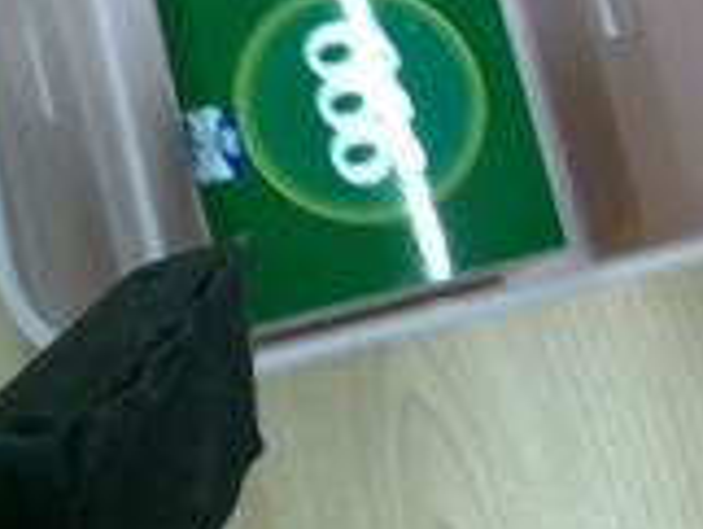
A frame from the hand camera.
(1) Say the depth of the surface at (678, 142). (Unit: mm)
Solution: 253mm.
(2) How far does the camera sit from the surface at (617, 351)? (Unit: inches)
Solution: 11.3in.
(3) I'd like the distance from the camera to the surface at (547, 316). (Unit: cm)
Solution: 28.6cm.
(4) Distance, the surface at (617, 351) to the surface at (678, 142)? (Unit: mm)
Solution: 70mm.
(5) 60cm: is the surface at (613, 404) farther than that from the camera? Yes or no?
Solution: No.
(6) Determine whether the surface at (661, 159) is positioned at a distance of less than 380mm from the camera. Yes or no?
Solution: Yes.
